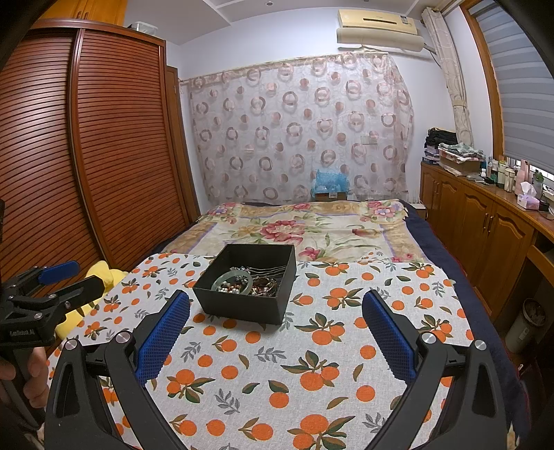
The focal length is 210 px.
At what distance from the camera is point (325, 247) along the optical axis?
0.985 m

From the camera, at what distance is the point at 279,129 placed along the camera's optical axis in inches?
76.54

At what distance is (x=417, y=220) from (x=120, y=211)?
5.444ft

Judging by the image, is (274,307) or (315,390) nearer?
(315,390)

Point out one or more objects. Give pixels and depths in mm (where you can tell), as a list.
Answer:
- slatted wooden wardrobe (104, 156): 725 mm
- bin (525, 324)

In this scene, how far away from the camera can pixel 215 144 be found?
6.968 ft

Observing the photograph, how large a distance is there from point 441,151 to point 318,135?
1.184 meters

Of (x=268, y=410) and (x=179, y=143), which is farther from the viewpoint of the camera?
(x=179, y=143)

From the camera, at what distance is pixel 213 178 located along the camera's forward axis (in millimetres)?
2308

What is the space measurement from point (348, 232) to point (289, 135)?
4.352 feet

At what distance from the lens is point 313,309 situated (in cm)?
29.9

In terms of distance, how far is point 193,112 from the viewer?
199.2 cm

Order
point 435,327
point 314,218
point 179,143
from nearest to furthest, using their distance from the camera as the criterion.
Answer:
point 435,327 < point 314,218 < point 179,143

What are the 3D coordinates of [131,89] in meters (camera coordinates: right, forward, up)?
(-0.817, 0.784, 0.811)

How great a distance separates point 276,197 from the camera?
2261mm

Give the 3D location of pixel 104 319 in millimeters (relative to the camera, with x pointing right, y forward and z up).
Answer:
(-344, 297, -171)

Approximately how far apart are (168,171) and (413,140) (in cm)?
220.6

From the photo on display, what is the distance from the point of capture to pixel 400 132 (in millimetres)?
1648
